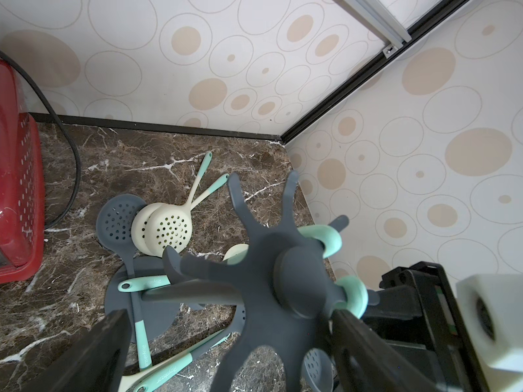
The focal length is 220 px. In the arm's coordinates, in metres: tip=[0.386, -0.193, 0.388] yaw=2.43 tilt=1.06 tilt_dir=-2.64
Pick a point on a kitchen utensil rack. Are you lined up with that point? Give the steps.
Kitchen utensil rack: pixel (291, 281)
Spot straight below the gripper: (113, 319)
Offset right in the image ≈ 0.021 m
Offset up in the image ≈ 0.014 m
Image right, in the arm's axes = (cos(yaw), sin(yaw)) = (cos(2.43), sin(2.43)) = (-0.757, 0.653)
Image up, in the arm's axes = (-sin(yaw), cos(yaw)) = (-0.653, -0.757)
Move = offset right × image right + offset up × image up = 0.021 × (-0.757, 0.653) + 0.014 × (-0.653, -0.757) = (-0.025, 0.003) m
New position = tip + move = (0.386, -0.193) + (-0.025, 0.003) = (0.361, -0.190) m
Distance to move = √((-0.025)² + 0.003²) = 0.025 m
Lined up (within 0.02 m)? 0.025 ≥ 0.02, so no
